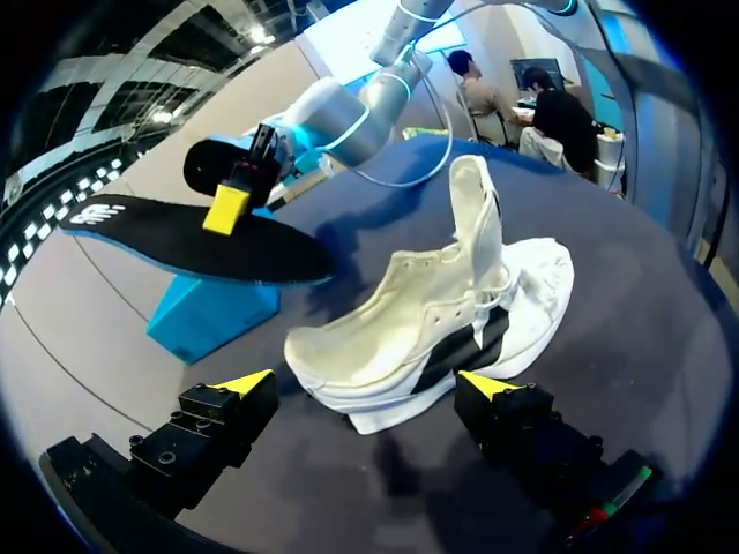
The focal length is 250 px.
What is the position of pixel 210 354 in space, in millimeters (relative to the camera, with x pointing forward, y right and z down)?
(436, -341, 158)

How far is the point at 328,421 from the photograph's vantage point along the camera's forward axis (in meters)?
0.24

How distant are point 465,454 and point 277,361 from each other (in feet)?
0.93

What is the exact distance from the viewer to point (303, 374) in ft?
0.52

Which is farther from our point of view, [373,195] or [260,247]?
[373,195]

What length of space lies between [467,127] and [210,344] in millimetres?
2269

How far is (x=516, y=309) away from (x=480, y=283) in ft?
0.19

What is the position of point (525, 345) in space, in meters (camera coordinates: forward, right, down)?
(0.170, 0.133, 0.053)

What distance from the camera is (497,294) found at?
15.4cm

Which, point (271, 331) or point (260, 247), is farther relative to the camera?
point (271, 331)

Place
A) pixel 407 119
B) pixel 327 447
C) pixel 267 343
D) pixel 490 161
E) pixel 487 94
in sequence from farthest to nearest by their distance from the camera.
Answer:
1. pixel 407 119
2. pixel 487 94
3. pixel 490 161
4. pixel 267 343
5. pixel 327 447

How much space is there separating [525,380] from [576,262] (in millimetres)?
169

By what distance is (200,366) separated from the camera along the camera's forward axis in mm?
424

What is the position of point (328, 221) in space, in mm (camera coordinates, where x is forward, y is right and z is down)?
(601, -99, -156)

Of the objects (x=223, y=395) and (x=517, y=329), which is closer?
(x=223, y=395)

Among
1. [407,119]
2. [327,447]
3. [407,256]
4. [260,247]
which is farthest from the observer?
[407,119]

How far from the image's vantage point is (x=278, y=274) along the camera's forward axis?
14.5 centimetres

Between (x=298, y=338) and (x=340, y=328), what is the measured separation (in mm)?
38

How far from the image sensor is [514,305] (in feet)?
0.57

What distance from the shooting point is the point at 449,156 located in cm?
58.2

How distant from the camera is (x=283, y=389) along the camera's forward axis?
295 millimetres

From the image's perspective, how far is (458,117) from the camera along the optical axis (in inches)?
64.66

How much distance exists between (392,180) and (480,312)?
0.55 meters
